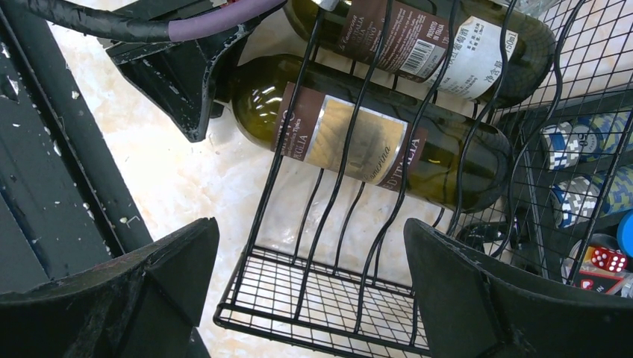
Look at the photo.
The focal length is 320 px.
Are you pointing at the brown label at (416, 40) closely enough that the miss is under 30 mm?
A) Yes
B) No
B
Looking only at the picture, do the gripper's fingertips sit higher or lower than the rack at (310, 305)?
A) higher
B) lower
A
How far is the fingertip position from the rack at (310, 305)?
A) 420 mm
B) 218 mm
B
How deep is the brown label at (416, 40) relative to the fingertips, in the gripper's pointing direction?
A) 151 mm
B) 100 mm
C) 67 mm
A
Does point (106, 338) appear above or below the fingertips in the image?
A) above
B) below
B
